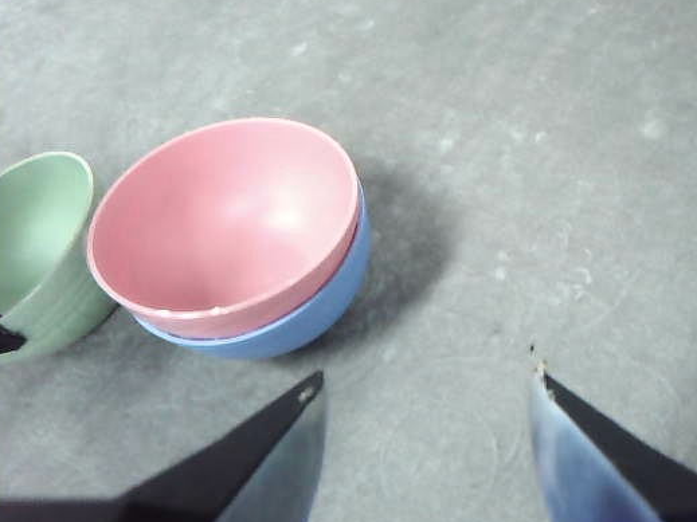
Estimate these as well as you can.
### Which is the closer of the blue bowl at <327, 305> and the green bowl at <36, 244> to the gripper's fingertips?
blue bowl

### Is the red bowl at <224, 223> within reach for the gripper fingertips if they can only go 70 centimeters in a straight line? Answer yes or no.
yes

